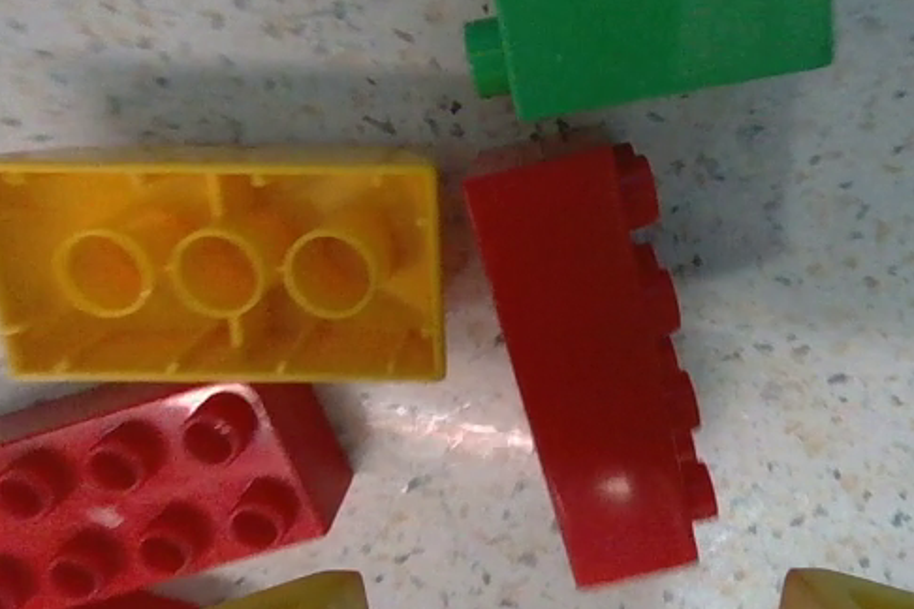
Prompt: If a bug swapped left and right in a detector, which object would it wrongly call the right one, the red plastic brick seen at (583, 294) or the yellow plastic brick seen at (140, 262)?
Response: the yellow plastic brick

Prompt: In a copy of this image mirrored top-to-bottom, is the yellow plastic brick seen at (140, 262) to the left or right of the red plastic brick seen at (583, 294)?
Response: left

